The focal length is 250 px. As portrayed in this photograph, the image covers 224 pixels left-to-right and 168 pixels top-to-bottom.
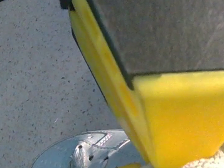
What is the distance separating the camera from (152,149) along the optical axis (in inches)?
2.41

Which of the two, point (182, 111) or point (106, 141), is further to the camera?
point (106, 141)

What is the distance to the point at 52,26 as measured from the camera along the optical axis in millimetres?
344

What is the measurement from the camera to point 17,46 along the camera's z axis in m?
0.376

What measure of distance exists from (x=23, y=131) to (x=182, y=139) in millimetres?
287

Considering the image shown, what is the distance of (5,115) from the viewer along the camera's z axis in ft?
1.126

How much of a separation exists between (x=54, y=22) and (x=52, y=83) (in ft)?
0.294

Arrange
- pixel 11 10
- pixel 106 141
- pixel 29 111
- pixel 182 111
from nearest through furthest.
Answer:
pixel 182 111 → pixel 106 141 → pixel 29 111 → pixel 11 10

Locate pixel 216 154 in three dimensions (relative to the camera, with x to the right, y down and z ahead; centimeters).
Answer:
(3.1, 2.1, 7.0)

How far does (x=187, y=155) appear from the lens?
65 mm

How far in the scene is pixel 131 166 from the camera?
8.7 cm

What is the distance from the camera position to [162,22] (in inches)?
1.77

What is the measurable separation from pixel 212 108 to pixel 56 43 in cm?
29.7

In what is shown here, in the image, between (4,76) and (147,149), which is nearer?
(147,149)

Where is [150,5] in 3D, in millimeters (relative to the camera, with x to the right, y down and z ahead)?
(7, -14, 44)

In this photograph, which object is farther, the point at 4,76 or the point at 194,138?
the point at 4,76

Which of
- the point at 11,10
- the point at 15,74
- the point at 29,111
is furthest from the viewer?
the point at 11,10

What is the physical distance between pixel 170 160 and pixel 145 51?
3.4cm

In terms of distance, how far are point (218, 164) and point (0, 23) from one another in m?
0.432

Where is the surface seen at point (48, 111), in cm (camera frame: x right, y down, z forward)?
(-7.5, 3.3, 29.9)

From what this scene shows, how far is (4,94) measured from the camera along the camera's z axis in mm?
359

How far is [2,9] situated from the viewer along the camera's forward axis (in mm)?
434

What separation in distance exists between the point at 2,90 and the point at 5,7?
0.155 meters
